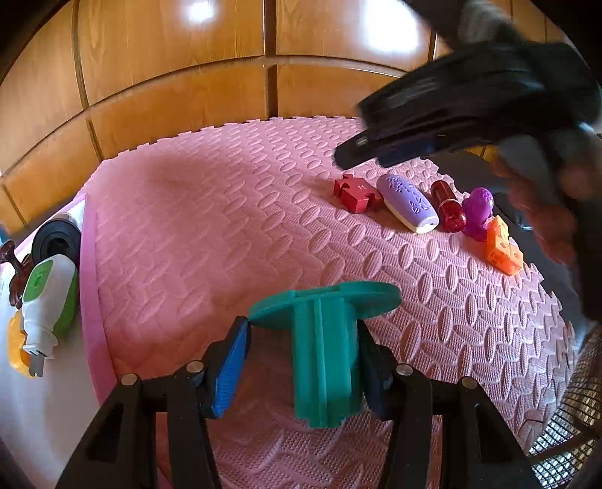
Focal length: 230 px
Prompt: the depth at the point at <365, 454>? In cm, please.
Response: 8.1 cm

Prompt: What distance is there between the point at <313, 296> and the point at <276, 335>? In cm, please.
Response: 4.3 cm

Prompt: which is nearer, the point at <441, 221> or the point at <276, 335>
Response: the point at <276, 335>

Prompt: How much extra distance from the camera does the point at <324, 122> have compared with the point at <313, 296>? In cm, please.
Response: 28.9 cm

